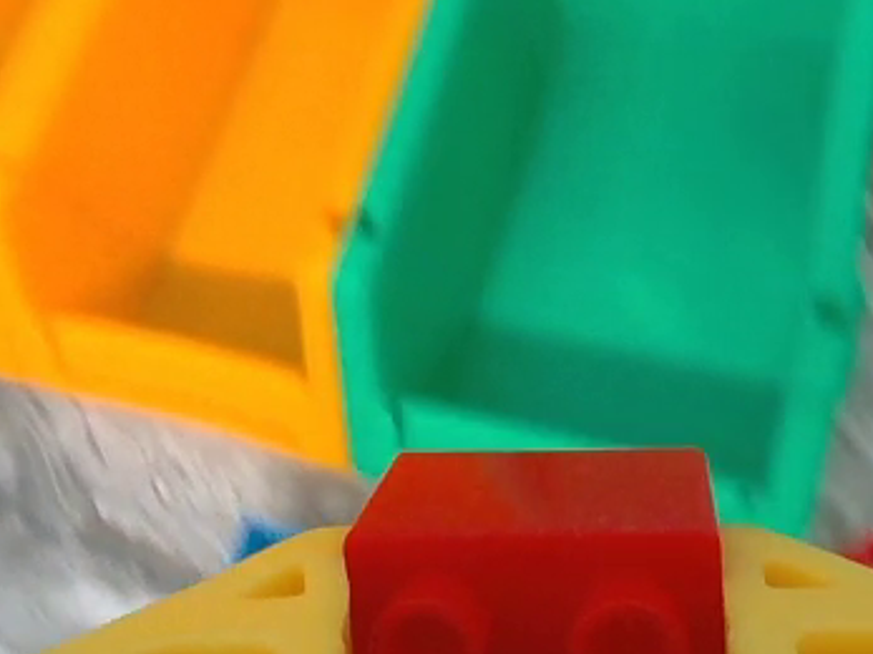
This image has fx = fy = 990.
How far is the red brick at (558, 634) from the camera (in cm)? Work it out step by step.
Actual size ≈ 2.7 cm
Edge pixels: (349, 638), (724, 632)
Size in the image = √((724 − 349)² + (638 − 632)²) = 375 px
Distance from the camera = focal length × actual size ÷ size in the image = 990 × 2.7 ÷ 375 = 7.1 cm
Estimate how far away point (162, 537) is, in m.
0.314
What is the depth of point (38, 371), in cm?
30.8
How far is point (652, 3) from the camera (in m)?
0.311
